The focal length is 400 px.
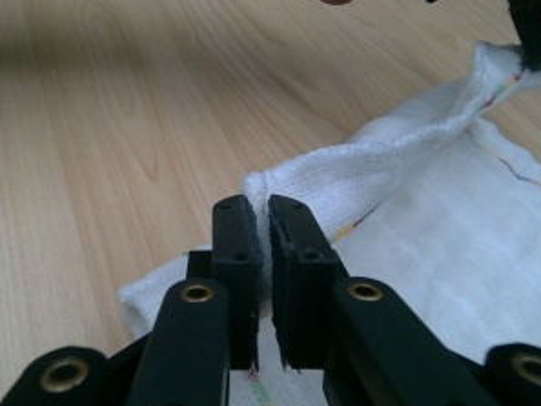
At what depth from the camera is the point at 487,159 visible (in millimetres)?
266

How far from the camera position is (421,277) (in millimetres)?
206

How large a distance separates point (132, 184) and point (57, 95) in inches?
3.12

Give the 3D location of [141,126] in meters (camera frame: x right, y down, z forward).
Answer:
(-0.074, -0.044, 0.220)

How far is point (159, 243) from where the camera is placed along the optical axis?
0.181 metres

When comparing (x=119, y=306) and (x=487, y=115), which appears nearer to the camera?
(x=119, y=306)

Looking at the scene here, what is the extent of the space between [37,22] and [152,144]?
134mm

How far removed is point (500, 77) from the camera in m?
0.214

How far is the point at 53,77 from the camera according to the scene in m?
0.225

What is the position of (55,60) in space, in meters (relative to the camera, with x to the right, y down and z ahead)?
(-0.135, -0.090, 0.234)

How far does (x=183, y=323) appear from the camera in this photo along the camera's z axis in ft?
0.202

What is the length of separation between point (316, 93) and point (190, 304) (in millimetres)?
233

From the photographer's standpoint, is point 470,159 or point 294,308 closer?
point 294,308

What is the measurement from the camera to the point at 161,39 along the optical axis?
0.273 m

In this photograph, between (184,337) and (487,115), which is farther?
(487,115)

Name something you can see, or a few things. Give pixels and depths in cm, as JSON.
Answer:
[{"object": "cloth", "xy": [479, 255], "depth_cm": 22.2}]

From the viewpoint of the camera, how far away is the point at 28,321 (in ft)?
0.481
